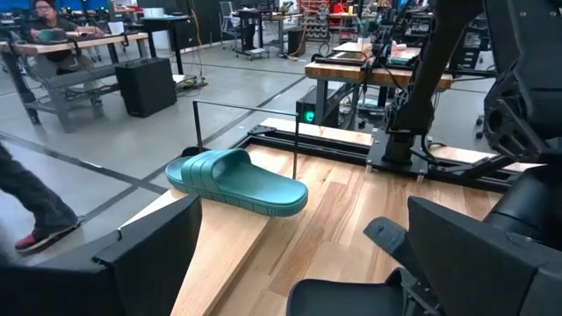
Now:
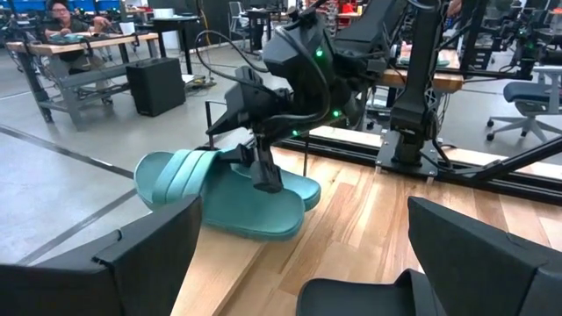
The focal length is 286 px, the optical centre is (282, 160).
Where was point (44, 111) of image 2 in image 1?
[30, 113]
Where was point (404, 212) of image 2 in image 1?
[396, 211]
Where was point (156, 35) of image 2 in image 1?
[146, 35]
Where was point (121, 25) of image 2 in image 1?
[110, 24]
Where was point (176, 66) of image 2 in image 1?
[166, 66]
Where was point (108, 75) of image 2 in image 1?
[97, 75]
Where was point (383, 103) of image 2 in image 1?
[374, 102]
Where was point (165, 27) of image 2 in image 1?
[155, 27]
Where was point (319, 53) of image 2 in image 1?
moved
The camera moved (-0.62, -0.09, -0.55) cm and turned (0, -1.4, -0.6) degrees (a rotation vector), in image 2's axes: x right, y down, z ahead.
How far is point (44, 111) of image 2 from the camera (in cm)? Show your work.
Same point in image 1: (30, 113)
Lens distortion: small
With the camera's turn undone = (30, 113) rotated by (0, 1.4, 0.6) degrees = (43, 111)
Parallax in x = 43 - 44 = -1 px, too small to triangulate
Depth by eye: about 329.0 cm
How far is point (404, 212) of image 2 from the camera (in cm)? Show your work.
Same point in image 1: (396, 211)
Lens distortion: small
With the camera's turn undone = (396, 211) rotated by (0, 1.4, 0.6) degrees = (404, 213)
Parallax in y = 213 - 212 = 1 px, too small to triangulate
Depth by eye: about 53.5 cm
